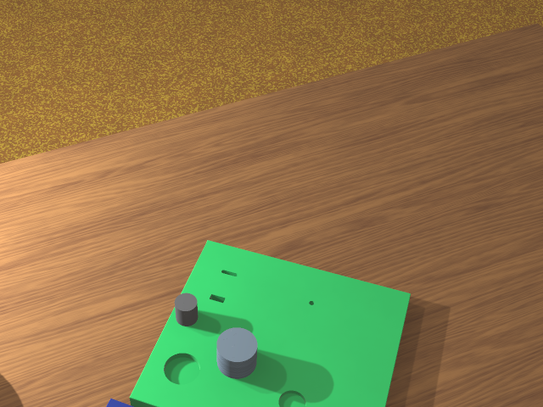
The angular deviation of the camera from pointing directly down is 45°.
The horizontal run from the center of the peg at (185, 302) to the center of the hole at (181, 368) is 5.7 cm.
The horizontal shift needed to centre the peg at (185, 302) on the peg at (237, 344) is 6.9 cm.
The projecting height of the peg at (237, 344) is 2.7 cm.
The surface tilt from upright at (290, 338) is 90°.
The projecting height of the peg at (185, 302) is 2.4 cm.
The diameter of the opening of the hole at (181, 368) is 3.3 cm.
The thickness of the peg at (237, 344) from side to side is 3.6 cm.
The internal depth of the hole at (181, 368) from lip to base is 0.7 cm.
